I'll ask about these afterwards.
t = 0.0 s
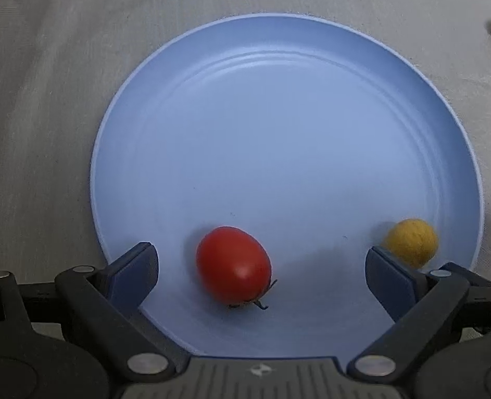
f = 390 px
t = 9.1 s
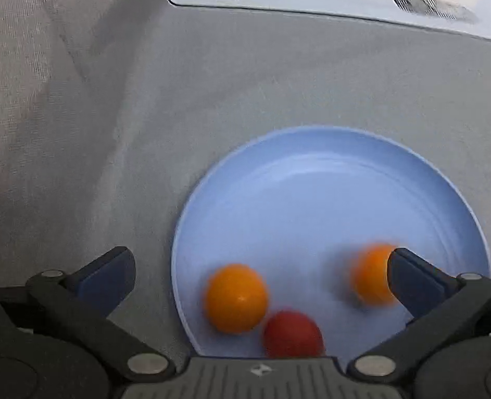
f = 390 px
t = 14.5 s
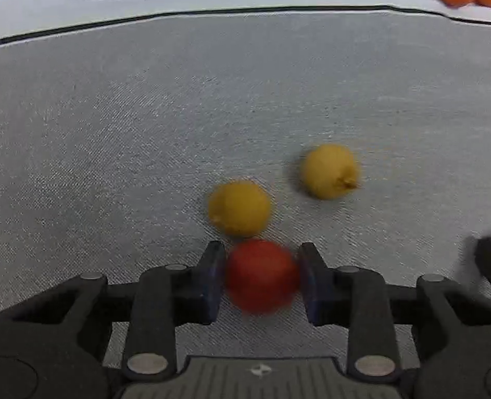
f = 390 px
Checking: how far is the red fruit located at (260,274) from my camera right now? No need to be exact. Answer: ~0.14 m
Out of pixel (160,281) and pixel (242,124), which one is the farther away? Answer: Pixel (242,124)
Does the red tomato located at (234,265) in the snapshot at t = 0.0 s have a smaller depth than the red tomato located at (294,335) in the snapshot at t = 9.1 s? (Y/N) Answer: Y
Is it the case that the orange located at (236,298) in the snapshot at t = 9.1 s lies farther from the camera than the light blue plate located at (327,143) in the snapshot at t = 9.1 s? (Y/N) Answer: N
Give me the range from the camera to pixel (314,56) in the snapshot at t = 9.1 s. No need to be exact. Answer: ~0.35 m
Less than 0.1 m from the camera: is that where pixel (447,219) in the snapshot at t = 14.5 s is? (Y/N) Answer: N
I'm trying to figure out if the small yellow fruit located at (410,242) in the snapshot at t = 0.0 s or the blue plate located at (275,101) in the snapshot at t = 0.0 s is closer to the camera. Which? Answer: The small yellow fruit
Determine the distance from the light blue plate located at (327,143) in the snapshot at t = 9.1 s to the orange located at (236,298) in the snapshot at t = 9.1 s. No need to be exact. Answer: ~0.13 m
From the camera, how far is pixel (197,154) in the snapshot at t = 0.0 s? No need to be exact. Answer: ~0.19 m
